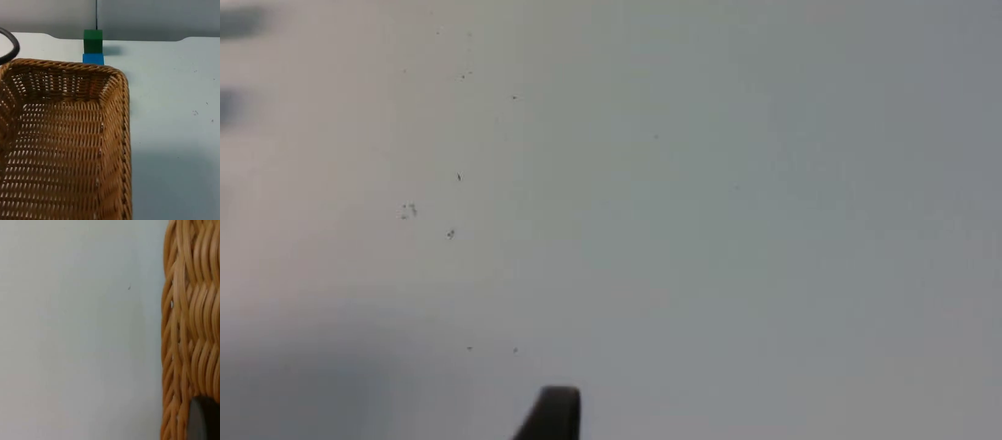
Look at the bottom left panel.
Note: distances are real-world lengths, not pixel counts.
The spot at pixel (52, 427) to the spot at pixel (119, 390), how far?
About 6.1 cm.
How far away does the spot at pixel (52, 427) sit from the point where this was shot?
About 21.6 cm.
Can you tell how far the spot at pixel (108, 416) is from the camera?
About 23.7 cm.
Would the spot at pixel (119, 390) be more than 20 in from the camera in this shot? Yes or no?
No.
